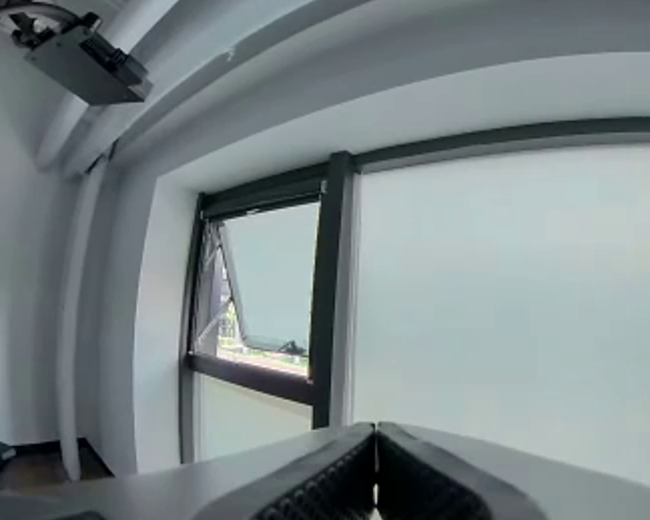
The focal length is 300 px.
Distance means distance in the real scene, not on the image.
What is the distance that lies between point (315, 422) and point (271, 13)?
126.0 cm

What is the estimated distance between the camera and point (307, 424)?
3.667 ft

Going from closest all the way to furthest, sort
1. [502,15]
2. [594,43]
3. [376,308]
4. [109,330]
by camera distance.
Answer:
[594,43] < [502,15] < [376,308] < [109,330]

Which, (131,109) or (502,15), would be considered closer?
(502,15)

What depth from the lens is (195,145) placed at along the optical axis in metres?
1.248

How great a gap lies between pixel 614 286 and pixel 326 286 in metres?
0.900

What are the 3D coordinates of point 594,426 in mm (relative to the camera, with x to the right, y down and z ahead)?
(727, 464, 566)

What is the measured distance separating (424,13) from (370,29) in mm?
166

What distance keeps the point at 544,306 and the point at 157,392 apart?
167.3 centimetres

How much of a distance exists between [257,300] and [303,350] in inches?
14.67

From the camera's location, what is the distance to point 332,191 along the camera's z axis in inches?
43.29

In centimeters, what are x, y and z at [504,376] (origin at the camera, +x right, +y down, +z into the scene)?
(51.1, 33.9, 74.2)

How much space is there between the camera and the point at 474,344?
0.810 metres

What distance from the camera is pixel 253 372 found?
4.007 ft

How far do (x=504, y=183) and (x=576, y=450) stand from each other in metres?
0.836

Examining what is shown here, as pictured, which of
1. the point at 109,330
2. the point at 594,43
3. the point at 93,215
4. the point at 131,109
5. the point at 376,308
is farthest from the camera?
the point at 93,215

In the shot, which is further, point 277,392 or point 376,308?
point 277,392

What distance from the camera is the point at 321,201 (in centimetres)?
111.9

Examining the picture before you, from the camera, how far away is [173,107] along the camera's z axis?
124.0 cm

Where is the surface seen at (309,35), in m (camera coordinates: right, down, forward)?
(-0.066, -0.693, 0.826)

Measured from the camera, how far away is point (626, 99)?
501mm

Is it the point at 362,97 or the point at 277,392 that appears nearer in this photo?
the point at 362,97

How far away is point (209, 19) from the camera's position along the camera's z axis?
754 millimetres
